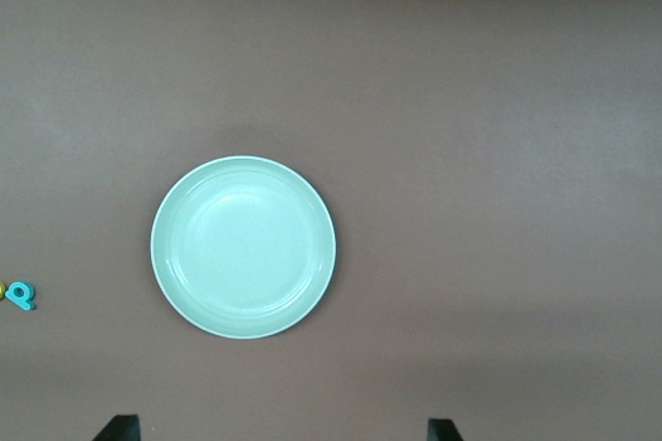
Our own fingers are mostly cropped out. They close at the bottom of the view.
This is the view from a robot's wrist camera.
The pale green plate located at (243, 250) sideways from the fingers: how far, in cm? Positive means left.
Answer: 7.1
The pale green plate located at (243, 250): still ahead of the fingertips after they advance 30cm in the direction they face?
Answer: yes
